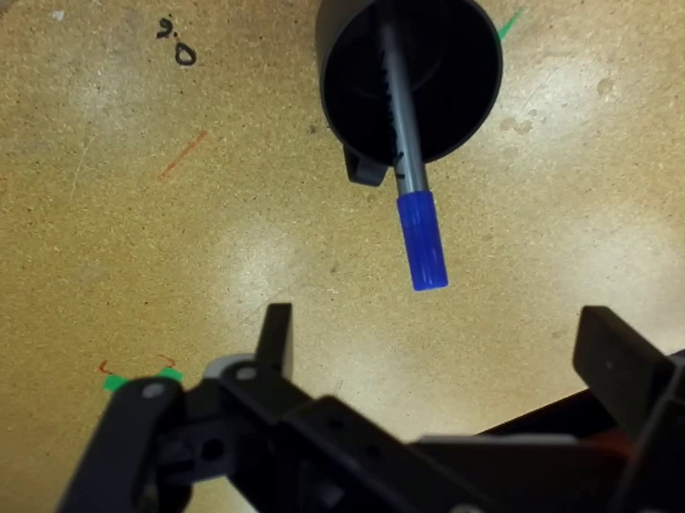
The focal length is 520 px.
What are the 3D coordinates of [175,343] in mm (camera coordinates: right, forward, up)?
(-157, 494, -82)

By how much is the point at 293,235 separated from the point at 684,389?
337mm

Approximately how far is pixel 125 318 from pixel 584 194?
0.405m

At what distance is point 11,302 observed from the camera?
1.487ft

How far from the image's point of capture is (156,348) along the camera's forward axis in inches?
19.55

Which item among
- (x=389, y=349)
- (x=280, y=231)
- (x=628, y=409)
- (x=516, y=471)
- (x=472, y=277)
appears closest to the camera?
(x=516, y=471)

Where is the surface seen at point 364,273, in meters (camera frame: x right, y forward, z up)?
(0.019, 0.453, -0.015)

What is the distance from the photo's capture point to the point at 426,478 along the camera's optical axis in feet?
0.247

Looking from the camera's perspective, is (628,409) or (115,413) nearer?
(115,413)

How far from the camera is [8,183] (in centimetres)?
38.2

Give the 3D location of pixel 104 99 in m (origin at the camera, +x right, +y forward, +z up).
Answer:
(-0.158, 0.348, 0.104)

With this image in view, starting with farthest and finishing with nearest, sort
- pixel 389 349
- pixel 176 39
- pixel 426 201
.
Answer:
pixel 389 349
pixel 176 39
pixel 426 201

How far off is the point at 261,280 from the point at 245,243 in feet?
0.134

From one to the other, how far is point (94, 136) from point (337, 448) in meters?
0.346

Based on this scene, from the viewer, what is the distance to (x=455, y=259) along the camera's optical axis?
17.67 inches

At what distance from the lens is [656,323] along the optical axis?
1.697 ft

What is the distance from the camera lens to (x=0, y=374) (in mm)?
510

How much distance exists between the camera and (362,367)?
0.529 meters

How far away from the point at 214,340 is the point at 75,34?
0.916 ft

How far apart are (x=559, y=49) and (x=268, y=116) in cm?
19.7

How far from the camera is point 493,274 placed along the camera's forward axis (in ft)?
1.516

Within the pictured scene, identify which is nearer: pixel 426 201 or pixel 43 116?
pixel 426 201

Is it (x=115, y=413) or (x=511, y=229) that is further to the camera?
(x=511, y=229)
